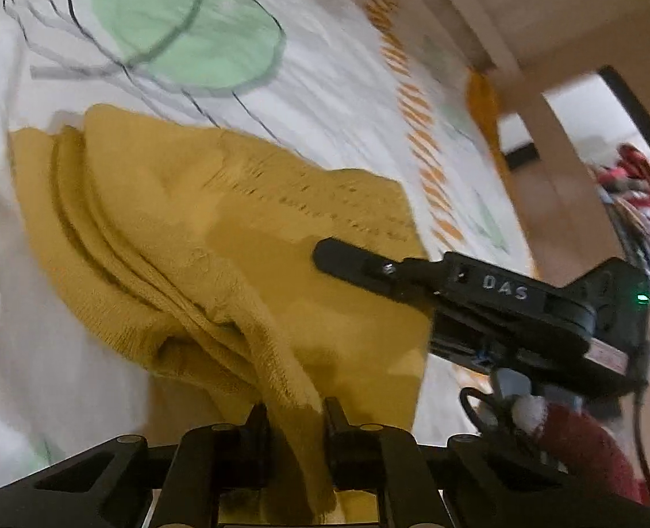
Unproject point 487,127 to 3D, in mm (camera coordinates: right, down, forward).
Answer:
(450, -385, 1093)

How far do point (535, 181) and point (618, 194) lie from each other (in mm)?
563

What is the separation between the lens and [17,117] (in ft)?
0.565

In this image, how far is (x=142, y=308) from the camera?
0.158 metres

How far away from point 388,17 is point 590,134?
111.1cm

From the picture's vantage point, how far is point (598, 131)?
145.9 cm

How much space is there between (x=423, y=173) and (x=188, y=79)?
0.380m

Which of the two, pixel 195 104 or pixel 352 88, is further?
pixel 352 88

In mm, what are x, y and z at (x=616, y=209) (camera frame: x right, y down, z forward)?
(1044, -223, 1277)

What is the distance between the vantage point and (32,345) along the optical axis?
0.141m

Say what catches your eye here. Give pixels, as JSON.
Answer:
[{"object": "small mustard-yellow knitted garment", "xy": [213, 249]}, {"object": "red sleeve", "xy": [592, 444]}]

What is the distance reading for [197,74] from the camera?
0.303 metres

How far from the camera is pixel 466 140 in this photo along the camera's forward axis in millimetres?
848

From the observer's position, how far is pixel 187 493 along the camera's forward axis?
0.220 ft

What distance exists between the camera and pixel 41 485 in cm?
6.2

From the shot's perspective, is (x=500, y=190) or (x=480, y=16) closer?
(x=500, y=190)

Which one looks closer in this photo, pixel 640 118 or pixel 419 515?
pixel 419 515

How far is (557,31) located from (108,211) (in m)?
1.441
